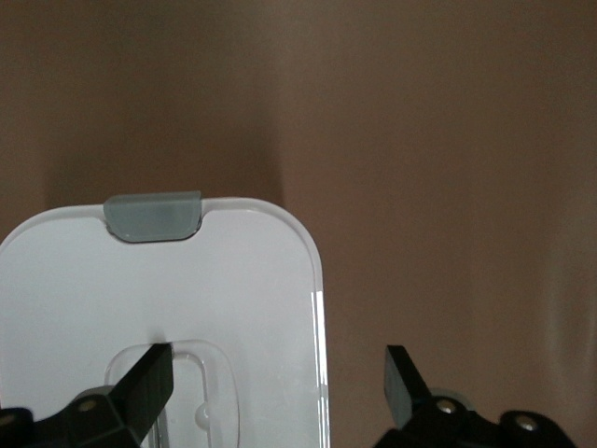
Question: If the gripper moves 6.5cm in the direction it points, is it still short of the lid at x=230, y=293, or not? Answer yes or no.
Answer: Yes

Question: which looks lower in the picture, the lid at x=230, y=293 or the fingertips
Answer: The fingertips

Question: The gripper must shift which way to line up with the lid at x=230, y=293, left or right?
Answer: Left

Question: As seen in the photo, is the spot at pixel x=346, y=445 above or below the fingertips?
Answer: Below

